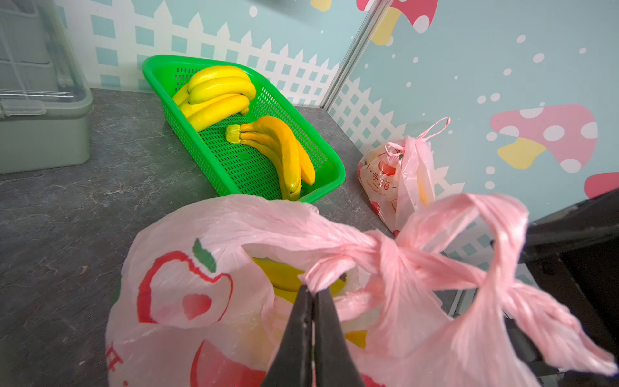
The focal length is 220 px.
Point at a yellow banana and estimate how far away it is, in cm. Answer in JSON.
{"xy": [213, 87], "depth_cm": 41.8}
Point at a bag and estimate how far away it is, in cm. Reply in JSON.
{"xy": [396, 167], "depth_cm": 53.0}
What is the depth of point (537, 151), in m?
0.514
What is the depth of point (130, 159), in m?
0.354
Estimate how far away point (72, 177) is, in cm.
29.7
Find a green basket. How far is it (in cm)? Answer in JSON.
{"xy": [239, 171], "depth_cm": 44.5}
